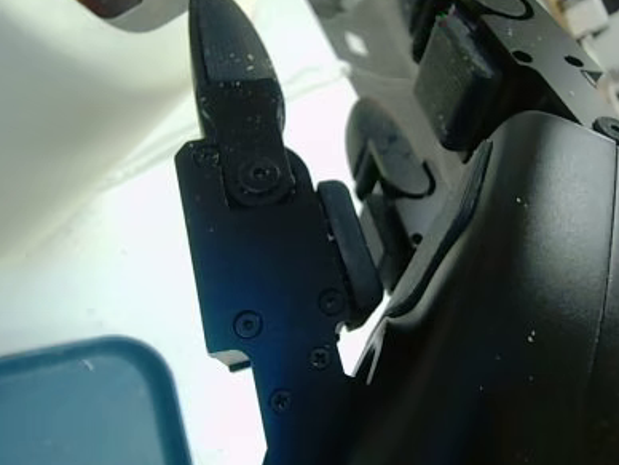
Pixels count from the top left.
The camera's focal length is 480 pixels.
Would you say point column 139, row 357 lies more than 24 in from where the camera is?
No.
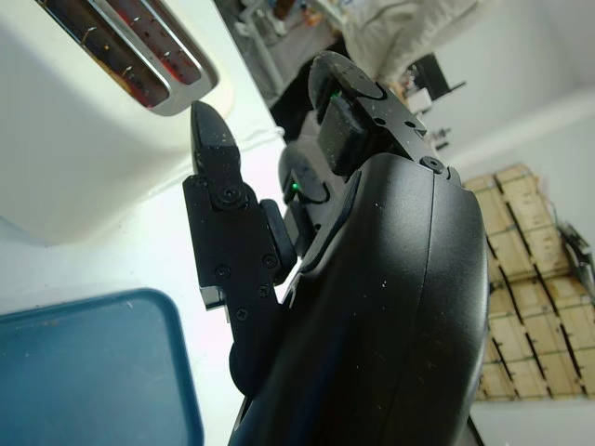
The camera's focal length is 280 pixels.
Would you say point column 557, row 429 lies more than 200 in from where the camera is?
No.
